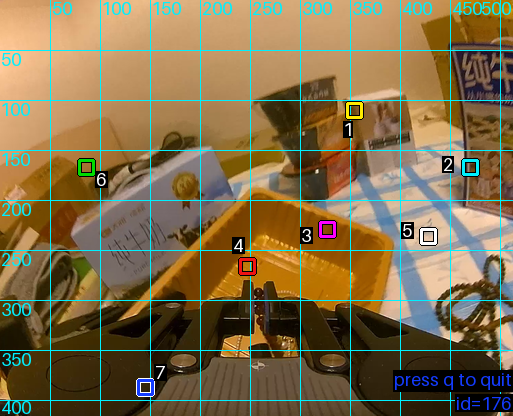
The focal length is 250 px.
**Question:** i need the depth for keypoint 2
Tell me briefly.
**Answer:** The depth is 12.0 in.

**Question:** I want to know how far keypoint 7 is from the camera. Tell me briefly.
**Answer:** Its depth is about 1.6 in.

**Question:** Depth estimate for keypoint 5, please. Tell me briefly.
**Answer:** Maybe 12.9 in.

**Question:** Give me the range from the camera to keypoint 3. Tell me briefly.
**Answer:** Somewhere near 13.1 in.

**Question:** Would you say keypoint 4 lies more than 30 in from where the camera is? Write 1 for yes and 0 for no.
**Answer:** 0

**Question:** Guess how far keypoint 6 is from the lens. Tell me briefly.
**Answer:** Roughly 42.5 in from the viewpoint.

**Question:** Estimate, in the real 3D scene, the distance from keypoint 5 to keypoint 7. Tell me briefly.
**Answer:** Looks like 16.0 in.

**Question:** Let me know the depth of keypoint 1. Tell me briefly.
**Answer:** Estimated at 20.3 in.

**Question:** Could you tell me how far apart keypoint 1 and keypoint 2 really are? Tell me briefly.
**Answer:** Estimated: 11.5 in.

